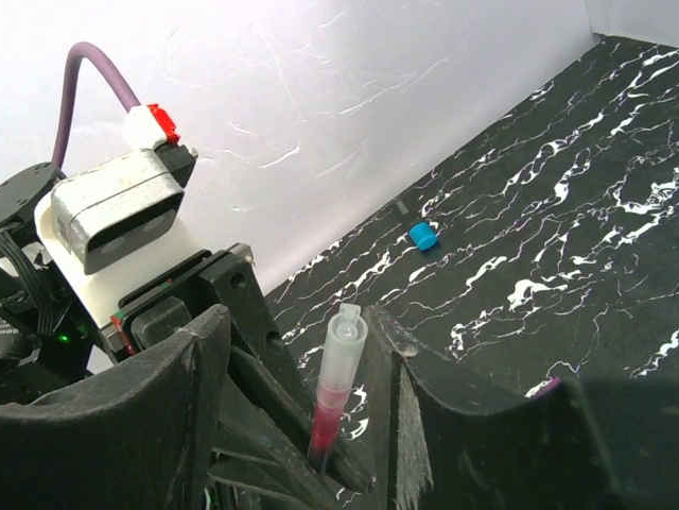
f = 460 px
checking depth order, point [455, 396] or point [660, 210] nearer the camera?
Point [455, 396] is in front.

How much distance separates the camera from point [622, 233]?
Point [622, 233] sits about 46.4 centimeters away.

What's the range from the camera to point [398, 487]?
8.7 centimeters.

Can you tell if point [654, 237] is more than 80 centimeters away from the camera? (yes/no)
no

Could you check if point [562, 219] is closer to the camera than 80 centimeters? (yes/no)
yes

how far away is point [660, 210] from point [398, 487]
Roughly 48.6 centimeters.

